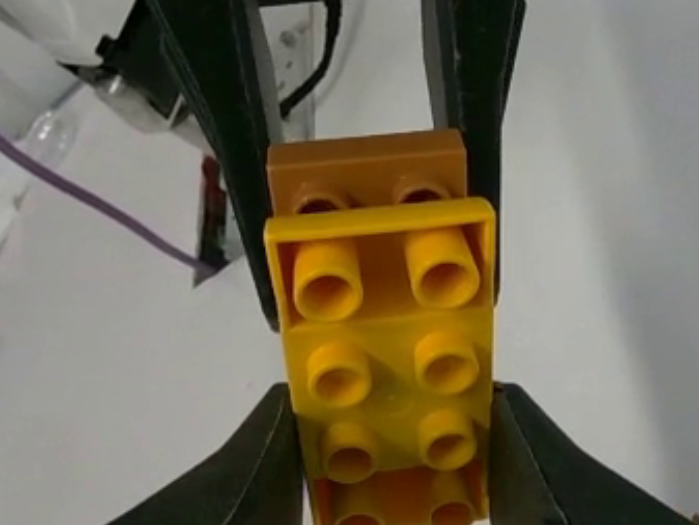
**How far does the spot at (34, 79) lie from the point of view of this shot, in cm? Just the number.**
103.8

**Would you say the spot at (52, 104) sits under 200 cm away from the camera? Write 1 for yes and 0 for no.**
1

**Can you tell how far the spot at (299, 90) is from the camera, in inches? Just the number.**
24.1

